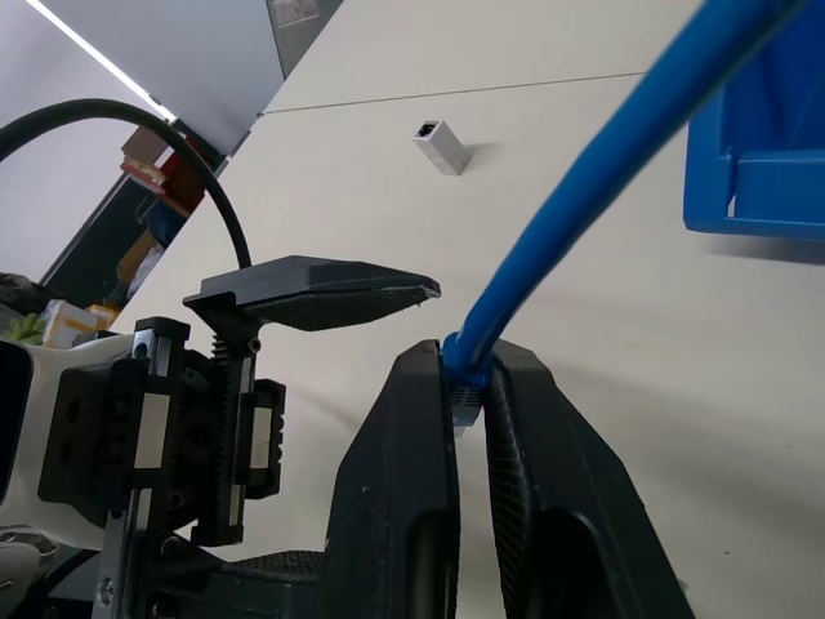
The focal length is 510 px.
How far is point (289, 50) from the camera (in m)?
0.949
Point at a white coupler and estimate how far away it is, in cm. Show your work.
Pixel: (441, 145)
Opposite edges: (421, 126), (464, 168)
Apparent span = sqrt((464 - 421)**2 + (168 - 126)**2) = 60 px
Actual span ~ 3.9 cm
Depth = focal length * actual span / apparent span = 510 * 3.9 / 60 = 33.1 cm
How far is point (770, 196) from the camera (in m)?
0.160
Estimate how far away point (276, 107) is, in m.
0.632
